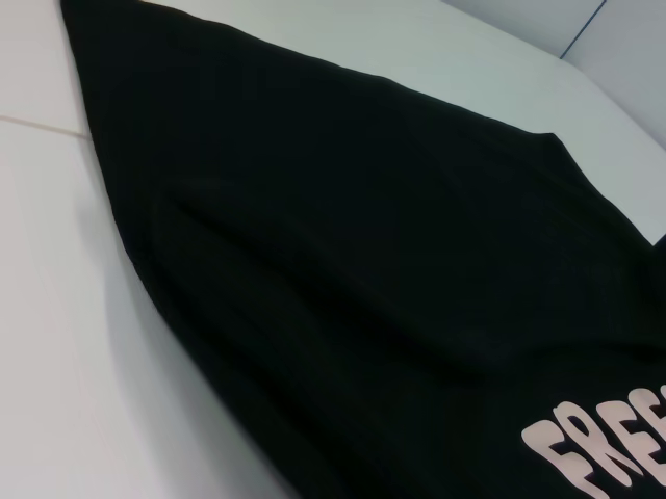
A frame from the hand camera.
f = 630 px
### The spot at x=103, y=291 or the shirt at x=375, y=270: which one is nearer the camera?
The spot at x=103, y=291

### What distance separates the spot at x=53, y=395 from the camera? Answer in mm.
About 214 mm

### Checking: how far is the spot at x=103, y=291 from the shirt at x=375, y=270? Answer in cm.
About 15.6 cm

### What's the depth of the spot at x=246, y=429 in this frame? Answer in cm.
About 24.1 cm

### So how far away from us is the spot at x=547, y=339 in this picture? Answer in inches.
About 15.2 in

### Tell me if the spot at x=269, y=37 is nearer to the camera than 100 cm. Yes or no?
Yes

